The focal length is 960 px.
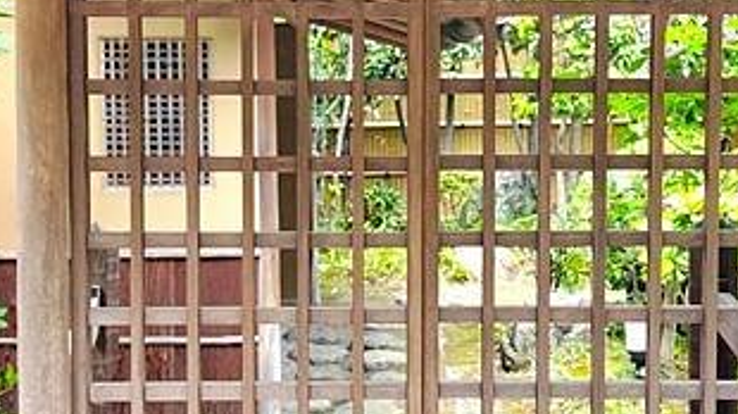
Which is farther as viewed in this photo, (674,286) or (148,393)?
(674,286)

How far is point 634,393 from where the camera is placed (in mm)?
2991

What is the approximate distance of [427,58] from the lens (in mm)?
2839

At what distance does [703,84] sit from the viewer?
2932 millimetres

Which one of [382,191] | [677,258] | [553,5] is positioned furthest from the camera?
[382,191]

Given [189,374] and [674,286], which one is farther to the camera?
[674,286]

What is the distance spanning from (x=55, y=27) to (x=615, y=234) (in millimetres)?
1778

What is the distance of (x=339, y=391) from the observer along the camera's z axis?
301 cm

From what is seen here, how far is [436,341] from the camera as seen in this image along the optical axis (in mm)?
2934

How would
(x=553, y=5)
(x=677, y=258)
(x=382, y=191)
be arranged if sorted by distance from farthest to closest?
(x=382, y=191), (x=677, y=258), (x=553, y=5)

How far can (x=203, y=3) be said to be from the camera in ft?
9.13

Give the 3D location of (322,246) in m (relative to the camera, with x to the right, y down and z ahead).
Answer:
(-0.14, 0.12, 2.96)

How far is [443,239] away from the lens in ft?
9.83

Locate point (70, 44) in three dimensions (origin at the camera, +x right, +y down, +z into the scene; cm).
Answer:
(-87, -48, 278)

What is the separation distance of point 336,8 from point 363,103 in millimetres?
299

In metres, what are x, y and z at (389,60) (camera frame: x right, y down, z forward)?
(0.24, -1.71, 11.20)

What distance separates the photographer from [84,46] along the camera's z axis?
9.30ft

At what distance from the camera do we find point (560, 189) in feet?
31.4

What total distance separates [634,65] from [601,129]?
434 cm

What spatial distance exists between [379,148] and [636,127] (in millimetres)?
5647

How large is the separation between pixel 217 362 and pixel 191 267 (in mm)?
3899

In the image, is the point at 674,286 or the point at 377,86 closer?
the point at 377,86

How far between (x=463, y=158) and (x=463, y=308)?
0.47m
